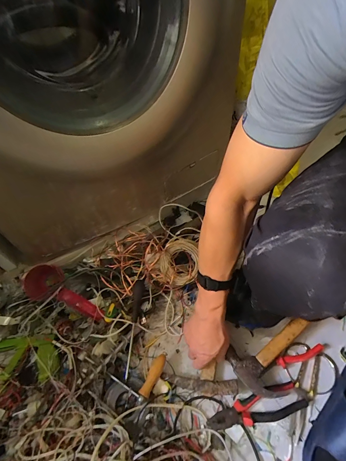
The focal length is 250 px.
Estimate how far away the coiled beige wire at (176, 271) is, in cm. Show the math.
Opposite edges: (177, 237), (177, 287)
Actual size across the view: about 13.2 cm
Apparent size = 287 - 237 = 50 px
Depth = focal length * actual size / apparent size = 250 * 13.2 / 50 = 66.0 cm
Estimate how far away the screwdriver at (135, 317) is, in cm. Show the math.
Opposite edges: (136, 280), (127, 380)
Actual size across the view: about 23.7 cm
Apparent size = sqrt((136 - 127)^2 + (380 - 280)^2) = 100 px
Depth = focal length * actual size / apparent size = 250 * 23.7 / 100 = 59.2 cm
